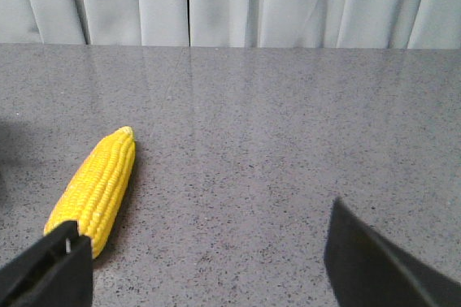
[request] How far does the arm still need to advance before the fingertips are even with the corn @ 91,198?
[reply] 19.7 centimetres
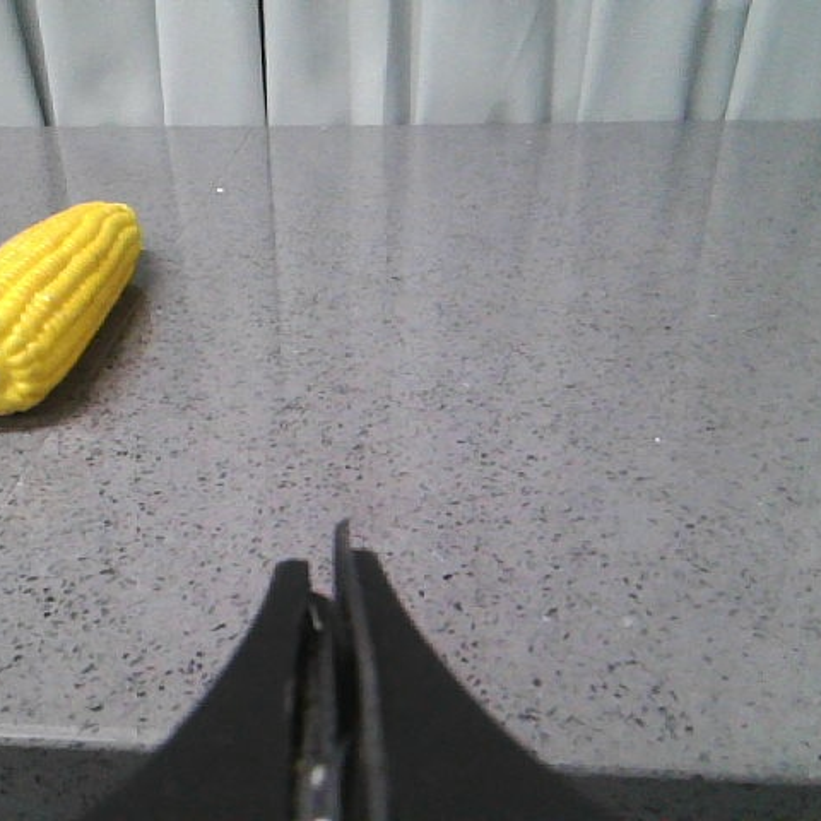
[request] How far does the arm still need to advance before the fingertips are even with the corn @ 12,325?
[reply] 17.8 centimetres
